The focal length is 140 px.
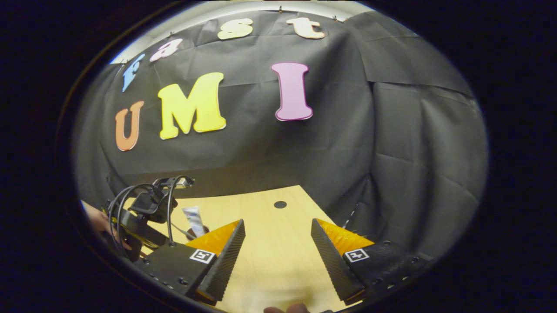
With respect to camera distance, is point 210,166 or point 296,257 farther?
point 210,166

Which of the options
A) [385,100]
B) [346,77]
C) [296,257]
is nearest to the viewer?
[296,257]

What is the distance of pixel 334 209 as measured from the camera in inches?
29.78

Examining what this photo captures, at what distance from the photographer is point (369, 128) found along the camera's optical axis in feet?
1.94

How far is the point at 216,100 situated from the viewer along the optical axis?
500 millimetres

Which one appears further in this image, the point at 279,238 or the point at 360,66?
the point at 360,66

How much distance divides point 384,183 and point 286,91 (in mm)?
680

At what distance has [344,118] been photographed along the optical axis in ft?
1.93

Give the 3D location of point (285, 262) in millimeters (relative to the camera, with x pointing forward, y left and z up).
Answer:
(257, -15, -283)

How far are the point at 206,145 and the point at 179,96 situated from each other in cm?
30.9

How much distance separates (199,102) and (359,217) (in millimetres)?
1137

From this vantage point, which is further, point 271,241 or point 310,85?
point 310,85

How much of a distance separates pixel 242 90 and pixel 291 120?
0.854 ft

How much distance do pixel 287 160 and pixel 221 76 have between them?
53.2 cm

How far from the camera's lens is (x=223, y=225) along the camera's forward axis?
392 mm

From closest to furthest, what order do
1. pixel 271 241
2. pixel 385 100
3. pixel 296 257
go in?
pixel 296 257
pixel 271 241
pixel 385 100

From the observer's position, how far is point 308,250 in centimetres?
29.4

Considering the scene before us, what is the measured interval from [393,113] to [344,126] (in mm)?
272

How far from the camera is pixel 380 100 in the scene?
495 millimetres

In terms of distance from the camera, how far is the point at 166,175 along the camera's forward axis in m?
0.50

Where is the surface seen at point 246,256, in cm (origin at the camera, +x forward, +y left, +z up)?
(27.6, 8.6, -28.0)

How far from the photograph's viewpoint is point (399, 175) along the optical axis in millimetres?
475

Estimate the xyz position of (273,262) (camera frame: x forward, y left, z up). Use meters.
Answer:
(0.260, 0.014, -0.284)
